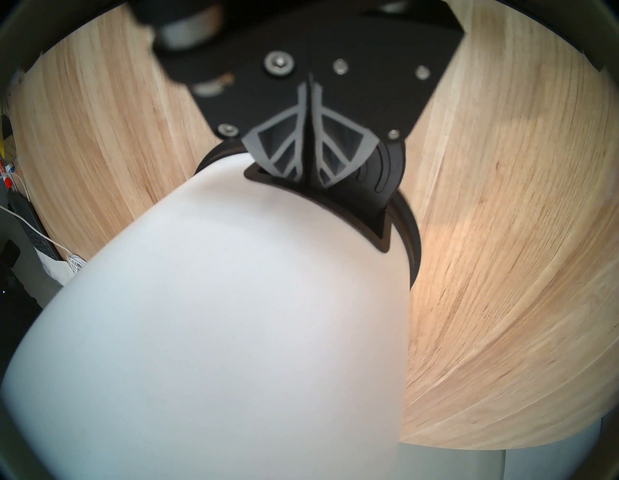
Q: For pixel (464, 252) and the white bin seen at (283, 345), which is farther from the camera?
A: pixel (464, 252)
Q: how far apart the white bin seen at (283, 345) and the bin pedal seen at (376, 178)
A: 8.0 cm
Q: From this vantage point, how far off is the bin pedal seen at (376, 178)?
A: 10.3 cm
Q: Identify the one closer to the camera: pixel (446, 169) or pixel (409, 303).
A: pixel (446, 169)
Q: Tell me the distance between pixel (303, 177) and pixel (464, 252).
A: 11.5 cm
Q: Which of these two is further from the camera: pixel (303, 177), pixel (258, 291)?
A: pixel (303, 177)
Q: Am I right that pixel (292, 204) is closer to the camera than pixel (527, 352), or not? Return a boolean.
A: true
